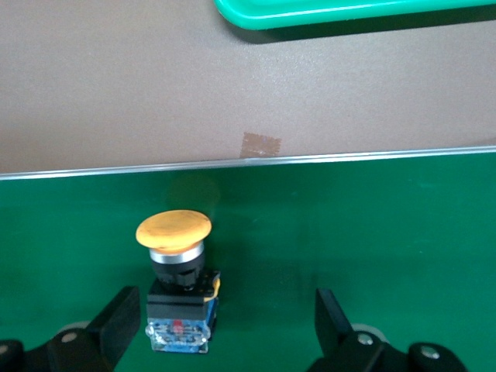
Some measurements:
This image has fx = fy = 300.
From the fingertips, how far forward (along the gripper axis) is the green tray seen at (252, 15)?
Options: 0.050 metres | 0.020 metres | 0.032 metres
0.050 metres
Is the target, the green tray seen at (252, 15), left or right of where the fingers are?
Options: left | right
right
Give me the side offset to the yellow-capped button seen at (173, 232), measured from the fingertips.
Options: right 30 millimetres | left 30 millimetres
left 30 millimetres
